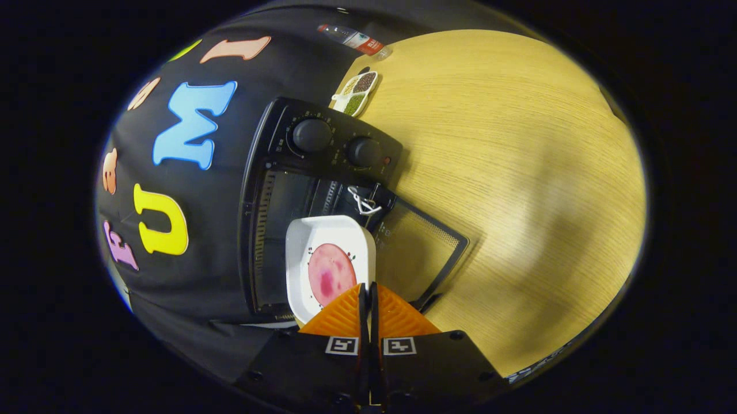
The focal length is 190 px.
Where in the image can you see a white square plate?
[322, 236]

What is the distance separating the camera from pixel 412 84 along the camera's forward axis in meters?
0.240

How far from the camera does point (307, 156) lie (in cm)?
16.5

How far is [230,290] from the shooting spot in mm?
621

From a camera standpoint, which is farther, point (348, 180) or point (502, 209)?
point (348, 180)

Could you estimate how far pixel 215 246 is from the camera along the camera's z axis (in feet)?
1.751

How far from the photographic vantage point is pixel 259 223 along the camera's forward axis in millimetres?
173

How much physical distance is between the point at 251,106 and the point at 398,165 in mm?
565

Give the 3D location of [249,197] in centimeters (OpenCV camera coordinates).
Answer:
(-11.8, -1.9, 15.1)

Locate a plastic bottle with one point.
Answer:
(354, 39)

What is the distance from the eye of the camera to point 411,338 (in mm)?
64

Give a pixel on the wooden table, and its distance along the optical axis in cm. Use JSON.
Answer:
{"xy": [518, 172], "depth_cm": 14.5}

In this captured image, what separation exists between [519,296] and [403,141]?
27.4 centimetres

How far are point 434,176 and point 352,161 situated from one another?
0.335 ft

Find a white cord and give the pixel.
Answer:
[363,202]

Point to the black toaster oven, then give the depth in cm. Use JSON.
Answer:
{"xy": [322, 144], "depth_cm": 15.7}

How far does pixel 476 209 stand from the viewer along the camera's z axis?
0.593 ft

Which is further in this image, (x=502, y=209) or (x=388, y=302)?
(x=502, y=209)

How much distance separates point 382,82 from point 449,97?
18.0 cm

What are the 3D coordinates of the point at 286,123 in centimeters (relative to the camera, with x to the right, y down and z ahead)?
(-7.6, -9.2, 13.5)

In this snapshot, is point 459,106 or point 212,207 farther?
point 212,207

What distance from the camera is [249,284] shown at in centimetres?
19.3
